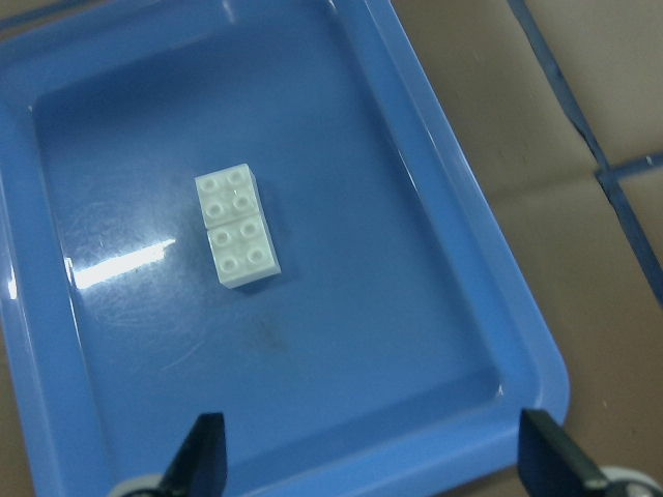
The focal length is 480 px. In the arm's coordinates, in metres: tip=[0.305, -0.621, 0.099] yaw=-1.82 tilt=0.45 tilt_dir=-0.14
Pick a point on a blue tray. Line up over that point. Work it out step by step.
Blue tray: pixel (374, 370)
Going straight down, the gripper lands at: (368, 419)
Offset right in the image ≈ 0.004 m
Offset up in the image ≈ 0.025 m
Image right, in the arm's axes = (cos(yaw), sin(yaw)) = (cos(-1.82), sin(-1.82)) = (-0.247, -0.969)
Image up, in the arm's axes = (-sin(yaw), cos(yaw)) = (0.969, -0.247)
Move = offset right * image right + offset up * image up = 0.004 * (-0.247, -0.969) + 0.025 * (0.969, -0.247) = (0.023, -0.010) m
Target = tip + move = (0.305, -0.621) + (0.023, -0.010) = (0.328, -0.631) m
Distance to move = sqrt(0.023^2 + (-0.010)^2) = 0.025 m
Lined up to begin with (within 0.02 m)? 0.025 >= 0.02, so no
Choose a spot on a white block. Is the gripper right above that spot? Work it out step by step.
White block: pixel (233, 216)
Going straight down, the gripper lands at: (368, 419)
Offset right in the image ≈ -0.071 m
Offset up in the image ≈ 0.109 m
Image right, in the arm's axes = (cos(yaw), sin(yaw)) = (cos(-1.82), sin(-1.82)) = (-0.247, -0.969)
Image up, in the arm's axes = (-sin(yaw), cos(yaw)) = (0.969, -0.247)
Move = offset right * image right + offset up * image up = -0.071 * (-0.247, -0.969) + 0.109 * (0.969, -0.247) = (0.123, 0.042) m
Target = tip + move = (0.305, -0.621) + (0.123, 0.042) = (0.428, -0.579) m
Distance to move = sqrt(0.123^2 + 0.042^2) = 0.130 m
Lined up (within 0.02 m)? 0.130 >= 0.02, so no
